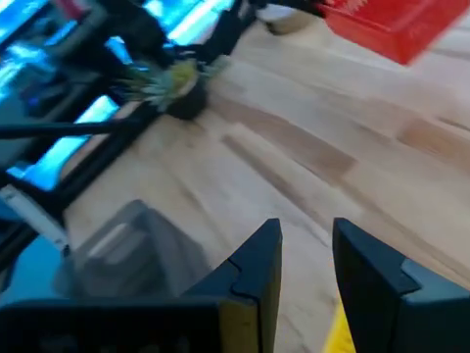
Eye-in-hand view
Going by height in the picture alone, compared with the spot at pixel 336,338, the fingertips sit higher.
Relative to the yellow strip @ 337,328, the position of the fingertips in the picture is higher.
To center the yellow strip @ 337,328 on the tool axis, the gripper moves 2.9 cm to the right and 11.5 cm down.
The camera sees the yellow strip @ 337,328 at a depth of 21.4 cm.
